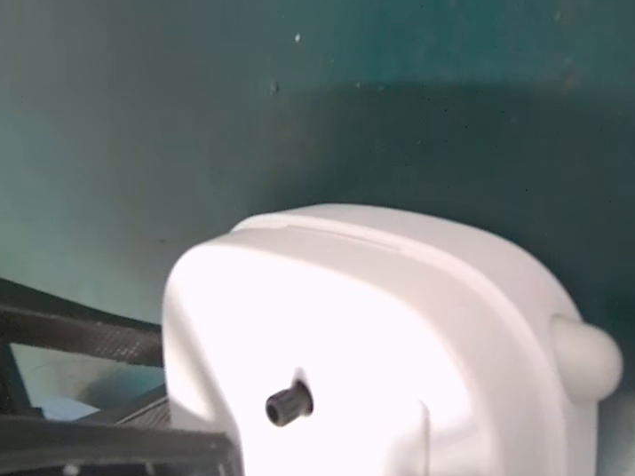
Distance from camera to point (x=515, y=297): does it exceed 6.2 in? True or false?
false
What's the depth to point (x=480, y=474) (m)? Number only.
0.089
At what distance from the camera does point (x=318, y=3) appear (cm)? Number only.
14.2
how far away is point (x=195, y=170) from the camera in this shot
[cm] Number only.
18.6
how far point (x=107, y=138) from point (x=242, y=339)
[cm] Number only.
13.0
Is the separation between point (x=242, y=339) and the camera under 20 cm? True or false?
true
